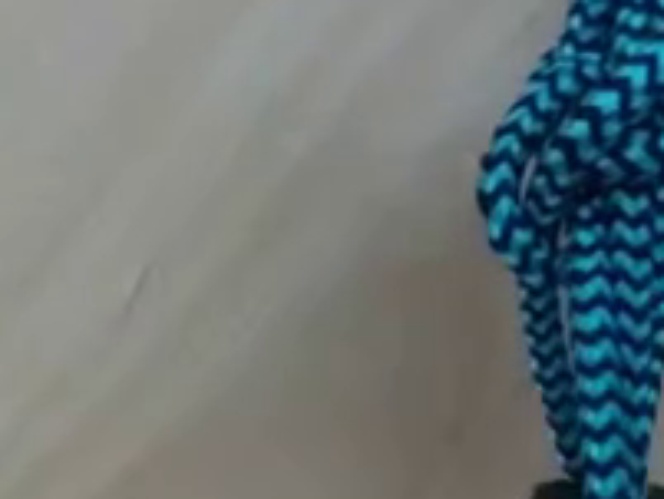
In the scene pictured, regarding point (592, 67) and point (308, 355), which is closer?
point (592, 67)

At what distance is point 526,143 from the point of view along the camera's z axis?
9.8cm

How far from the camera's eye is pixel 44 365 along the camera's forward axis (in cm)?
11.9

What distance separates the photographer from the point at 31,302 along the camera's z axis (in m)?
0.118

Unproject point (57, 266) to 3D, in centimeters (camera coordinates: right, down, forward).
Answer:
(-2.8, 0.2, 11.8)

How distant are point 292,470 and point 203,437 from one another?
0.40 inches

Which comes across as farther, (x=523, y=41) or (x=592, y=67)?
(x=523, y=41)

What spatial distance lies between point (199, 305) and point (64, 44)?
0.099 feet

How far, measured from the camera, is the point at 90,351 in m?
0.118

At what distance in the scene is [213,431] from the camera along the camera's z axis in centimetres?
11.9

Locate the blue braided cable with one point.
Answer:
(609,94)

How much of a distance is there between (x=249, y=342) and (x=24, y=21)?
4.0cm

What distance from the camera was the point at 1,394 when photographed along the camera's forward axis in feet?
0.390

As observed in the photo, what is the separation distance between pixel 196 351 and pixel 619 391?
1.87 inches

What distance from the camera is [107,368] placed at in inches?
4.67

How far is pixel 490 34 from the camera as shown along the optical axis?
117mm

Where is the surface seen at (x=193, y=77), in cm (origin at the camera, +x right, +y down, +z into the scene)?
(-1.4, -1.8, 11.7)

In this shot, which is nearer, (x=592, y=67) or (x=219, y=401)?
(x=592, y=67)
